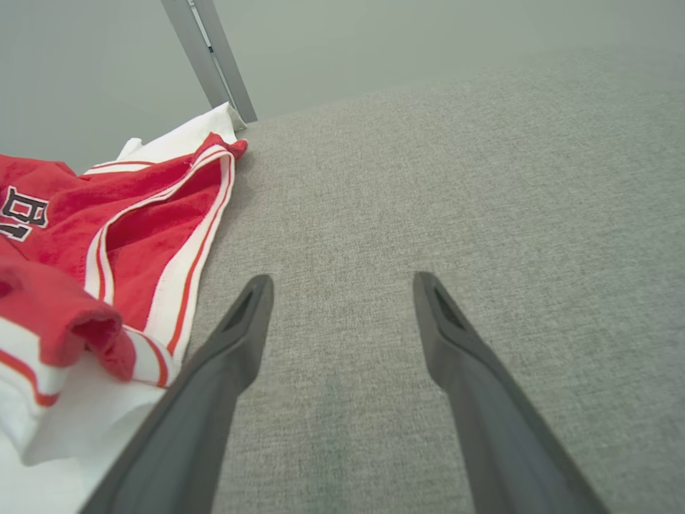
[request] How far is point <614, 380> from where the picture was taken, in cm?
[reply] 12 cm
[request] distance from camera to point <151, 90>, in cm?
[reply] 61 cm
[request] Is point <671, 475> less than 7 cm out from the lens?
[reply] no
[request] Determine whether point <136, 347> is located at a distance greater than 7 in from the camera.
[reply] no
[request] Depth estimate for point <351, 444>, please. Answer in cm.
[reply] 12 cm
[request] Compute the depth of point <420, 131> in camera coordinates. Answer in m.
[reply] 0.25 m
